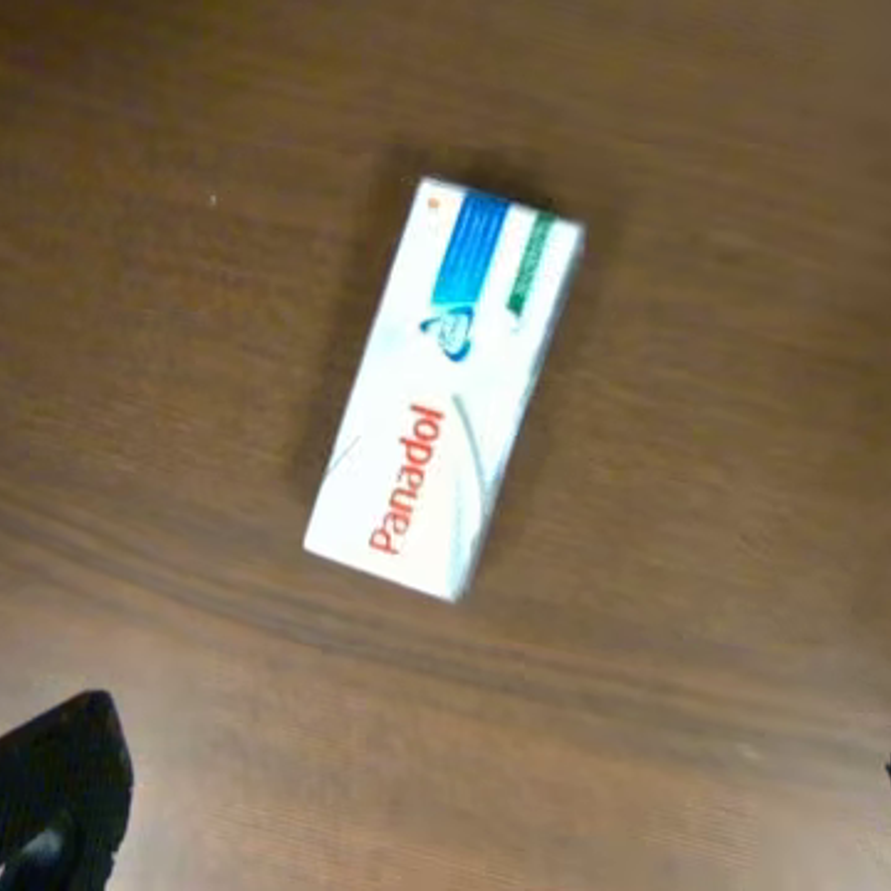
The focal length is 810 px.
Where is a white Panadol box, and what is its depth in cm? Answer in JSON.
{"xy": [473, 295], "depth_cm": 24.6}
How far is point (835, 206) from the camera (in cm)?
26.8
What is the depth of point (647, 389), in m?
0.27
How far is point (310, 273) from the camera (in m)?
0.28
